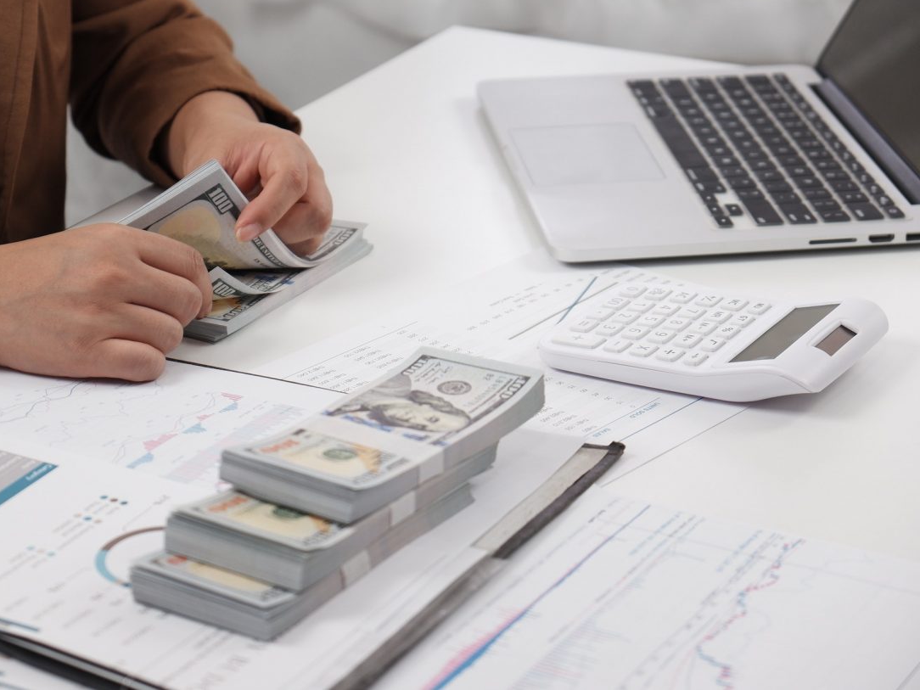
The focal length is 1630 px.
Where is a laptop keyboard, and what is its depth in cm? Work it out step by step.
Location: (760, 152)
Opposite edges: (628, 82), (900, 217)
Apparent size = √((900 - 628)² + (217 - 82)²) = 304 px
Real size ≈ 20.4 cm
Depth = focal length × real size / apparent size = 1630 × 20.4 / 304 = 109.4 cm
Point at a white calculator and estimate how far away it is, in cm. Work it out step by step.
Location: (711, 341)
Opposite edges: (542, 341), (874, 341)
Apparent size = 874 - 542 = 332 px
Real size ≈ 17.6 cm
Depth = focal length × real size / apparent size = 1630 × 17.6 / 332 = 86.4 cm
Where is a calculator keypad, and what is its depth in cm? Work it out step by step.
Location: (660, 322)
Opposite edges: (552, 336), (771, 305)
Apparent size = √((771 - 552)² + (336 - 305)²) = 221 px
Real size ≈ 11.9 cm
Depth = focal length × real size / apparent size = 1630 × 11.9 / 221 = 87.8 cm
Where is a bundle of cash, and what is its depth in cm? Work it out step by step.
Location: (261, 597)
Opposite edges: (138, 600), (470, 502)
Apparent size = √((470 - 138)² + (600 - 502)²) = 346 px
Real size ≈ 14.4 cm
Depth = focal length × real size / apparent size = 1630 × 14.4 / 346 = 67.8 cm
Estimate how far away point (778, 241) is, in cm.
99.3
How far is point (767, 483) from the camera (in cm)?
77.3
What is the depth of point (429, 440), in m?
0.73
